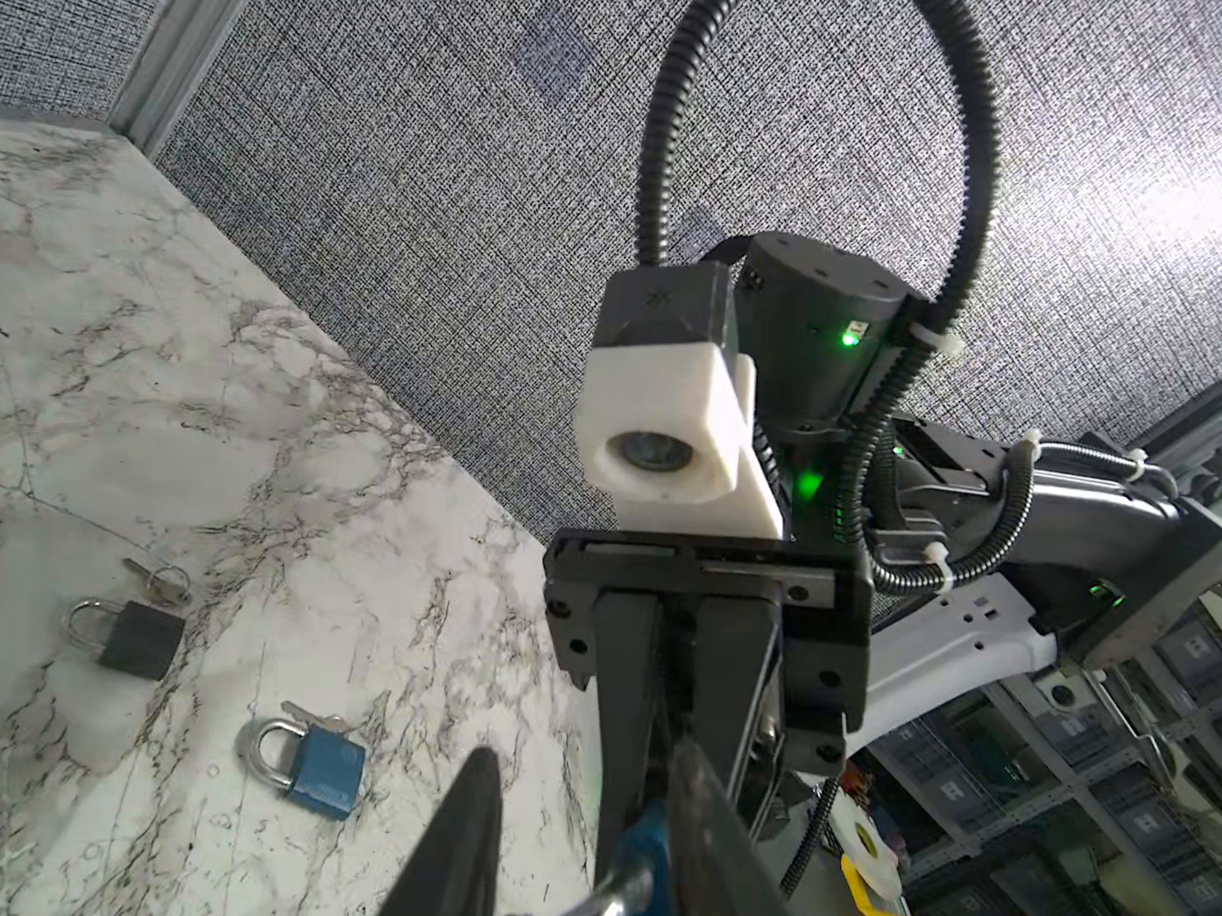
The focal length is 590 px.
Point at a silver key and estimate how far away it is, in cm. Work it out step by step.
Position in the image: (337, 725)
Edges: (282, 706), (350, 728)
Apparent size = sqrt((350 - 282)^2 + (728 - 706)^2) = 71 px
Real size: about 4.1 cm
Distance = focal length * real size / apparent size = 590 * 4.1 / 71 = 34.1 cm
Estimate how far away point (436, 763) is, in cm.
38.6
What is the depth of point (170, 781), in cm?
27.1
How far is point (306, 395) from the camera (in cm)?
53.0
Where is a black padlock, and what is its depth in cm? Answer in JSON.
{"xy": [144, 634], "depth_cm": 29.3}
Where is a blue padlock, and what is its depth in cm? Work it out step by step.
Position in the image: (325, 780)
Edges: (238, 736), (359, 785)
Apparent size = sqrt((359 - 238)^2 + (785 - 736)^2) = 131 px
Real size: about 6.8 cm
Distance = focal length * real size / apparent size = 590 * 6.8 / 131 = 30.6 cm
